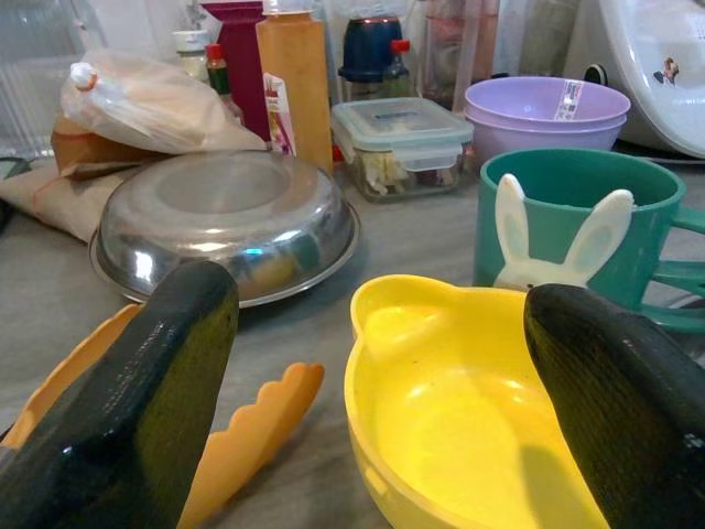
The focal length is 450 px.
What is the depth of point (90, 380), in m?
0.060
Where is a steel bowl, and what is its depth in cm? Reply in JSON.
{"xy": [266, 215], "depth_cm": 25.2}
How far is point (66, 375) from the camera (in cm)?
18.7
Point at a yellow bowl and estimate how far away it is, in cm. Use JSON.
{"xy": [458, 443], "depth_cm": 17.2}
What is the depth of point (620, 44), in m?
0.424
